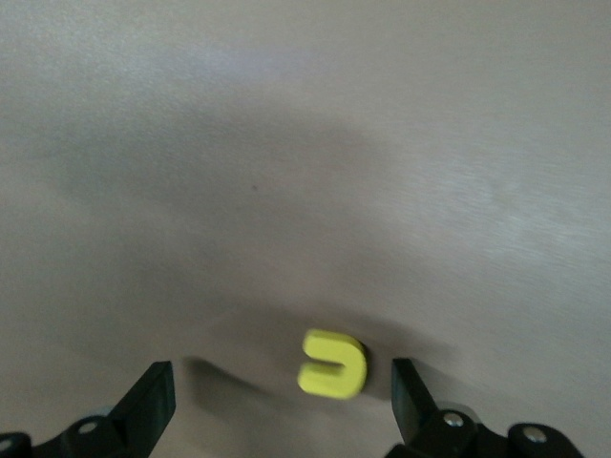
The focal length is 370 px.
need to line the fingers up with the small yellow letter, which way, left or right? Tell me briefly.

Horizontally, the small yellow letter is offset from the gripper to the right.

